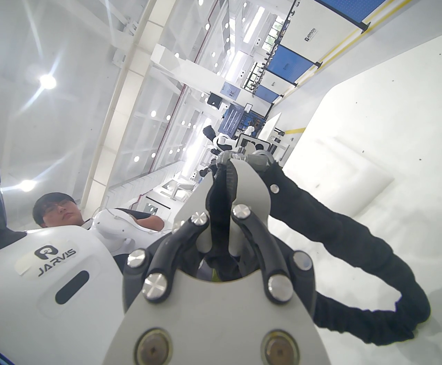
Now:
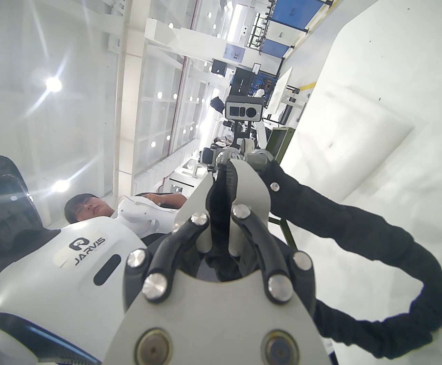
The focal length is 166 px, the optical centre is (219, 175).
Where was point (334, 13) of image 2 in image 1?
[321, 74]
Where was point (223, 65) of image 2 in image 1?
[219, 99]
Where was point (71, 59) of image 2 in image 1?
[72, 62]
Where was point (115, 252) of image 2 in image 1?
[84, 268]
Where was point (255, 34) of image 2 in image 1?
[250, 79]
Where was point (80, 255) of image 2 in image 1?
[46, 265]
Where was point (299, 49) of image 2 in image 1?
[288, 99]
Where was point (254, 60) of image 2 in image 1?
[247, 100]
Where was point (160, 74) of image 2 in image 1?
[158, 95]
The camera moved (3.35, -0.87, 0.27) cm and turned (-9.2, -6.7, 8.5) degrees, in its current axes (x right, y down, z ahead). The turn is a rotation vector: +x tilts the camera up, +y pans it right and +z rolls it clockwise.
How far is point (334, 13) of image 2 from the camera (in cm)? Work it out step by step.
In image 1: (321, 74)
Lens distortion: too large to triangulate
Depth ≈ 229.6 cm
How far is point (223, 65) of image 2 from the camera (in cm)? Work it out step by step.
In image 1: (219, 99)
Lens distortion: small
With the camera's turn undone = (219, 99) rotated by (9.2, 6.7, -8.5) degrees = (225, 63)
Disparity in x = 225 - 223 = 2 px, too small to triangulate
Depth ≈ 424.5 cm
